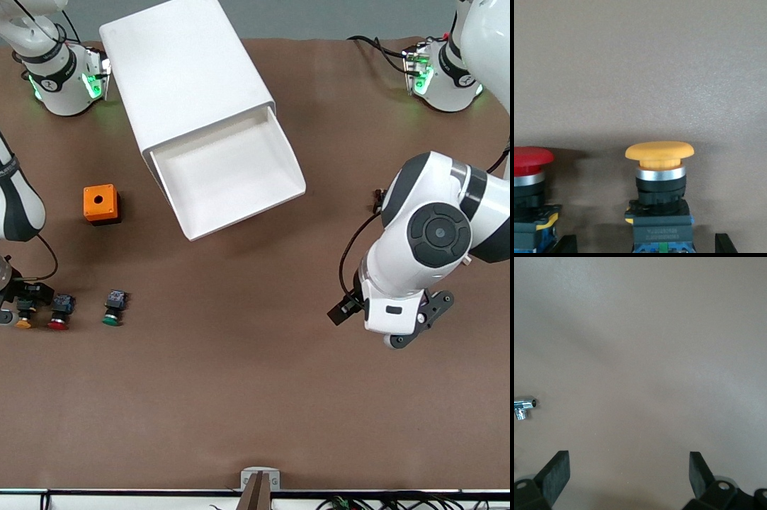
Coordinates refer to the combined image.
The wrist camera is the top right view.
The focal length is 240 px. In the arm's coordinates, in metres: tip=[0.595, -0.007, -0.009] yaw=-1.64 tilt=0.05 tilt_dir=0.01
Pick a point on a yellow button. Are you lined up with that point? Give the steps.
Yellow button: pixel (659, 206)
Where the gripper would land: (645, 239)
Error right in the image ≈ 0.009 m
Error up in the image ≈ 0.030 m
Image right, in the arm's axes = (cos(yaw), sin(yaw)) = (cos(-1.64), sin(-1.64)) = (-0.069, -0.998)
Image up, in the arm's axes = (-sin(yaw), cos(yaw)) = (0.998, -0.069)
Move = error right × image right + error up × image up = 0.009 × (-0.069, -0.998) + 0.030 × (0.998, -0.069) = (0.029, -0.011) m
New position = tip + move = (0.595, -0.007) + (0.029, -0.011) = (0.624, -0.018) m
Length of the move = √(0.029² + (-0.011)²) = 0.031 m
Lined up (within 0.02 m)? 0.031 ≥ 0.02, so no
